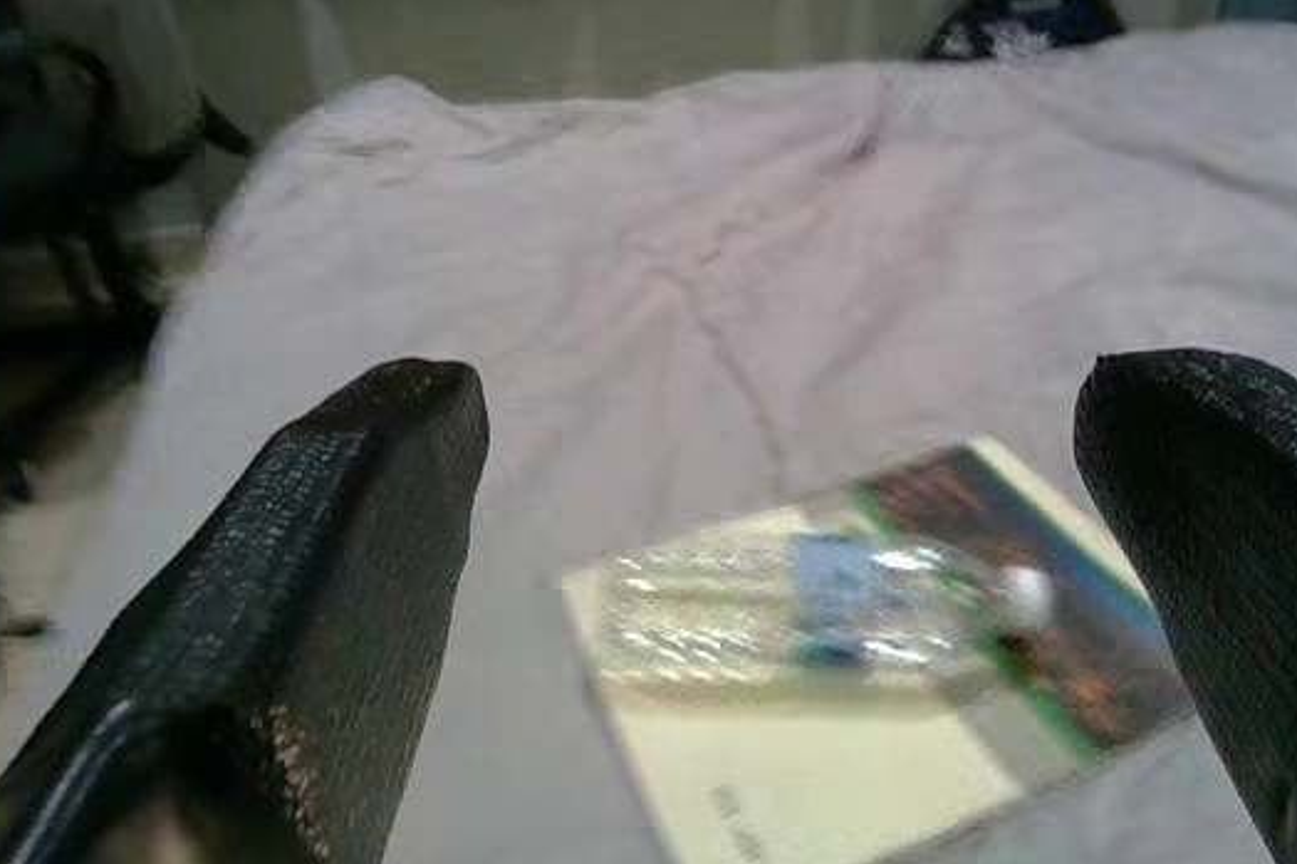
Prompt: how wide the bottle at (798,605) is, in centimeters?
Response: That'd be about 6.7 centimeters.

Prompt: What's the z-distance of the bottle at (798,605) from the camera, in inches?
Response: Approximately 19.2 inches.

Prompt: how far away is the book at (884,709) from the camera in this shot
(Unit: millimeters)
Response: The depth is 456 millimeters.

